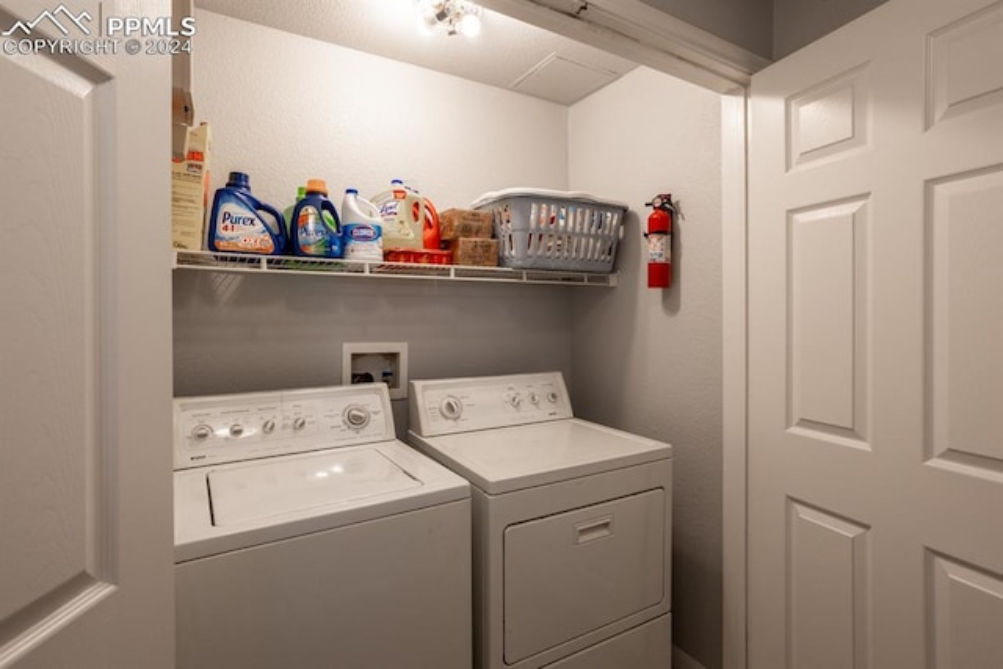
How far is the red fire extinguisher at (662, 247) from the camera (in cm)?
187.1
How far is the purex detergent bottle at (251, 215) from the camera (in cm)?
151.1
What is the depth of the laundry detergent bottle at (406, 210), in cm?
178.5
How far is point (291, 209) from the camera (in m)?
1.68
